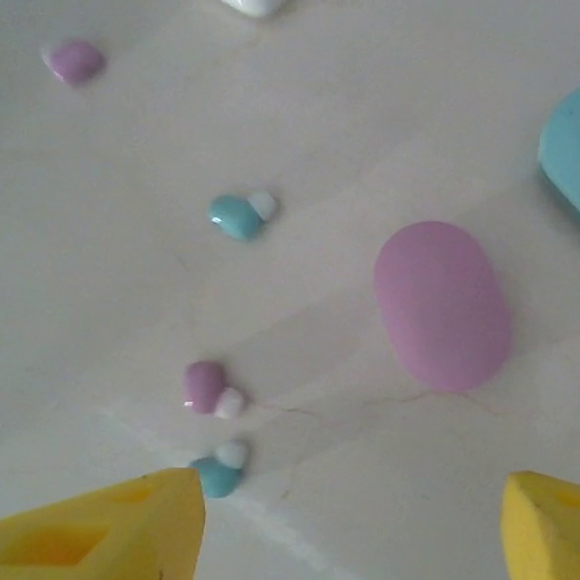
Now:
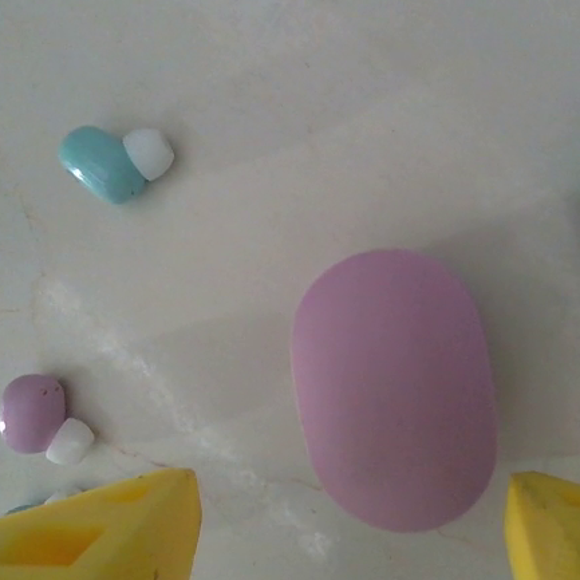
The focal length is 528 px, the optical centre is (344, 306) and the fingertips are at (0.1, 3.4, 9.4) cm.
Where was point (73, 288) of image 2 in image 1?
[218, 301]
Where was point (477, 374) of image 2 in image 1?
[487, 282]
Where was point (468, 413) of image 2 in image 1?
[487, 307]
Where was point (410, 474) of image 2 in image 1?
[458, 352]
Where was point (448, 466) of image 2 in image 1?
[481, 342]
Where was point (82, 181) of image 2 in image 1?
[224, 228]
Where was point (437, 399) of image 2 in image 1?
[466, 302]
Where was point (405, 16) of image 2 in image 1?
[404, 99]
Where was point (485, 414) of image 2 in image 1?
[497, 306]
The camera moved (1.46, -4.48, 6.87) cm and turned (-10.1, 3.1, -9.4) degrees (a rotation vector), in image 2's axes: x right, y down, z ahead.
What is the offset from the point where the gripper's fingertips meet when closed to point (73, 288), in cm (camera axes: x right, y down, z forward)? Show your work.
Match in image 1: (218, 301)
Lens distortion: small
Without the rotation = (218, 301) rotated by (10.1, -3.1, 9.4) degrees = (195, 183)
Disparity in x = 195 - 73 = 122 px
Pixels from centre = 195 - 344 = -149 px
Depth = (focal length · move right - pixels from centre · move ahead) / disparity = (528 · 1.46 - (-149) · 6.87) / 122 = (770.88 - (-1023.63)) / 122 = 1794.51 / 122 = 14.7 cm
Right of the camera = (x - centre x) · depth / focal length = (73 - 344) · 14.7 / 528 = -7.5 cm
Down from the camera = (y - centre y) · depth / focal length = (288 - 306) · 14.7 / 528 = -0.5 cm
Offset = (right, down, depth) - fingertips = (-7.5, -0.5, 14.7) - (0.1, 3.4, 9.4) = (-7.6, -3.9, 5.3) cm
If I closed now, would that point be between the fingertips? no
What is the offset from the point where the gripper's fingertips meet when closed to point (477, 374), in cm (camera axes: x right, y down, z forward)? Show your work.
Match in image 1: (487, 282)
Lens distortion: small
Without the rotation = (487, 282) rotated by (10.1, -3.1, 9.4) degrees = (469, 210)
Disparity in y = 210 - 374 = -164 px
Pixels from centre = 210 - 306 = -96 px
Depth = (focal length · move down - pixels from centre · move ahead) / disparity = (528 · (-4.48) - (-96) · 6.87) / (-164) = (-2365.44 - (-659.52)) / (-164) = -1705.92 / (-164) = 10.4 cm
Right of the camera = (x - centre x) · depth / focal length = (477 - 344) · 10.4 / 528 = 2.6 cm
Down from the camera = (y - centre y) · depth / focal length = (374 - 306) · 10.4 / 528 = 1.3 cm
Offset = (right, down, depth) - fingertips = (2.6, 1.3, 10.4) - (0.1, 3.4, 9.4) = (2.5, -2.1, 1.0) cm
If I closed now, would that point be between the fingertips? no
